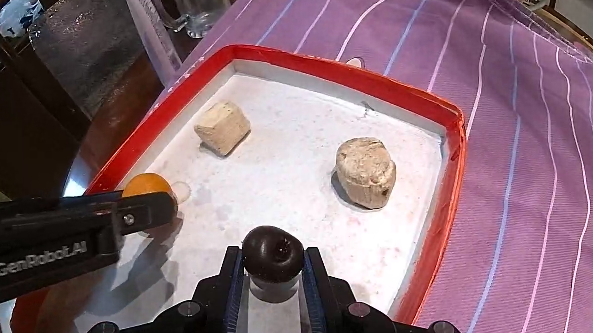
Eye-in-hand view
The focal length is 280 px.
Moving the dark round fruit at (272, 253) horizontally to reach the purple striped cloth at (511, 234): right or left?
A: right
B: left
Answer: A: right
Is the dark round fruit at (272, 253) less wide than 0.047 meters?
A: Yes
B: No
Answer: A: Yes
